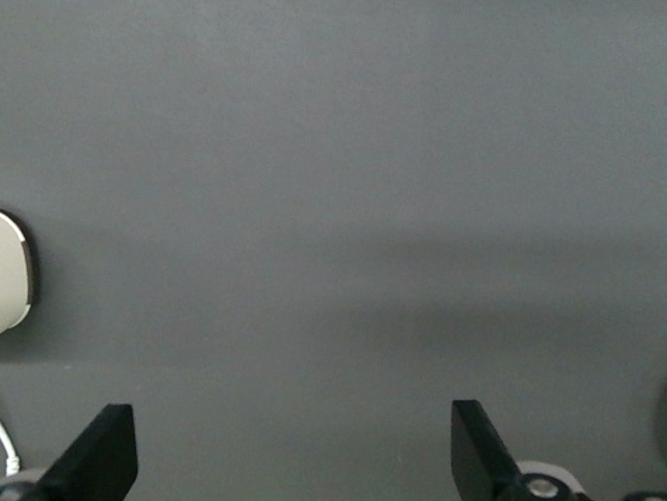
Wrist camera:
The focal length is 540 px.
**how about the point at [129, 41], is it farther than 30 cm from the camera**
yes

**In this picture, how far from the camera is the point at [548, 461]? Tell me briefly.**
63.2 cm, roughly.

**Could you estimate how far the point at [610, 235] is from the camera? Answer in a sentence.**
That's 56.0 cm.

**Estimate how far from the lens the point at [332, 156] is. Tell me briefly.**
54.3 cm.

